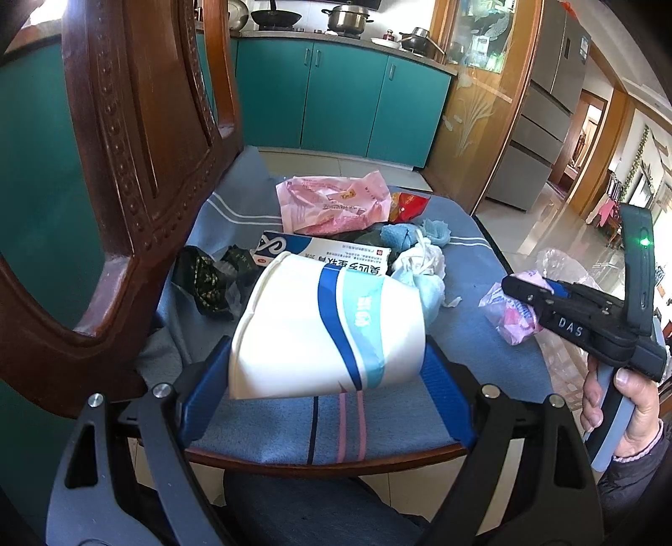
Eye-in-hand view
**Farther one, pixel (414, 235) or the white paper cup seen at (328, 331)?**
Pixel (414, 235) is farther.

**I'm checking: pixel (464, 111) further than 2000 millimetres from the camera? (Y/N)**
N

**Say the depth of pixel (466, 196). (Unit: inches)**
About 46.0 inches.

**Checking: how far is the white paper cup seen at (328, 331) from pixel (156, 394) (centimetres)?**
Looks like 7.3 centimetres.

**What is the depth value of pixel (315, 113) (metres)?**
I'd say 1.324 metres.

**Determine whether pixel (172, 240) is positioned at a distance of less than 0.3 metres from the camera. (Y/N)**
Y

